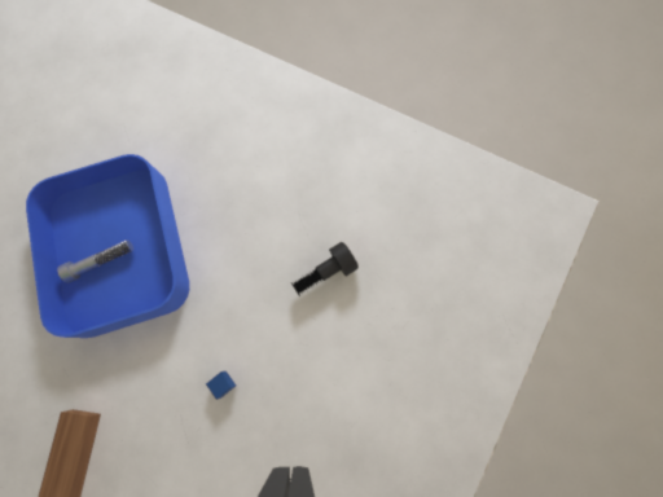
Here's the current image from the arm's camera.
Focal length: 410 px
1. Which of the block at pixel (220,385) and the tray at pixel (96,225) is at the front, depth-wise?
the block
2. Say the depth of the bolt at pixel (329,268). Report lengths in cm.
37.5 centimetres
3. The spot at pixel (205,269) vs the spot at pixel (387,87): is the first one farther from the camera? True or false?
false
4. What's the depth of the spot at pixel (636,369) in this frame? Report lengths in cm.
104.6 centimetres
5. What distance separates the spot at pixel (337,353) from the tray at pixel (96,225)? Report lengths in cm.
27.3 centimetres
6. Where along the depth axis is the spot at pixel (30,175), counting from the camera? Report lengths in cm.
43.8 centimetres
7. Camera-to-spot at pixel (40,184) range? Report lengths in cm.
39.9 centimetres
